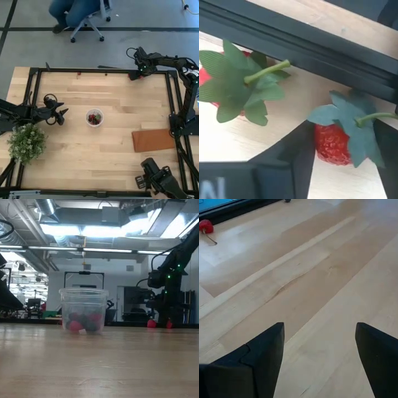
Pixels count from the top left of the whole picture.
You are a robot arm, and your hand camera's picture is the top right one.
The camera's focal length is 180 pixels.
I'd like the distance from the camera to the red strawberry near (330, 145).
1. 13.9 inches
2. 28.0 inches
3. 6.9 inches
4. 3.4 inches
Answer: 4
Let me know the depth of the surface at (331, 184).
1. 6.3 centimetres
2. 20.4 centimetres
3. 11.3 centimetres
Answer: 3
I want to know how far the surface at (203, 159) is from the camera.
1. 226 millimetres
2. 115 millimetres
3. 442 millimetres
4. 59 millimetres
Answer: 2
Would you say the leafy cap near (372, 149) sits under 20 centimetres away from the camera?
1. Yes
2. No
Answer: 1
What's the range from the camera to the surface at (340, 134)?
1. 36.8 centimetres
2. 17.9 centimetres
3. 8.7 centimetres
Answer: 3
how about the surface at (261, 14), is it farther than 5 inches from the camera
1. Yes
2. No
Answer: 2
